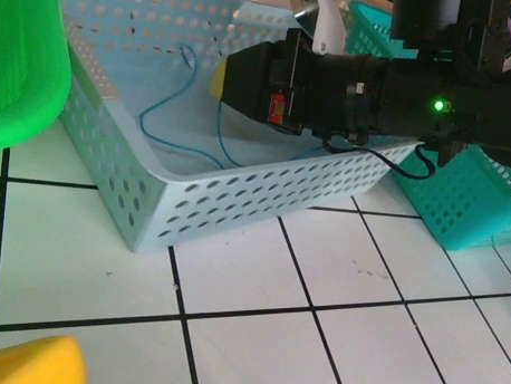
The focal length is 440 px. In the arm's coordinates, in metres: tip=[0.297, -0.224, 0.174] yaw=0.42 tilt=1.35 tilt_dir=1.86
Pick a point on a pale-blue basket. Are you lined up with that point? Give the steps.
Pale-blue basket: at (195, 208)
Spot straight below the gripper: below the image
Error right in the image: about -0.007 m
Error up in the image: about 0.152 m
Image right, in the arm's axes = (cos(yaw), sin(yaw)) = (cos(0.42), sin(0.42)) = (0.913, 0.408)
Image up, in the arm's axes = (-sin(yaw), cos(yaw)) = (-0.408, 0.913)
Move = error right * image right + error up * image up = -0.007 * (0.913, 0.408) + 0.152 * (-0.408, 0.913) = (-0.068, 0.136) m
Target = tip + move = (0.297, -0.224) + (-0.068, 0.136) = (0.229, -0.088) m
Distance to move = sqrt((-0.068)^2 + 0.136^2) = 0.152 m
Lined up (within 0.02 m)? 0.152 >= 0.02, so no
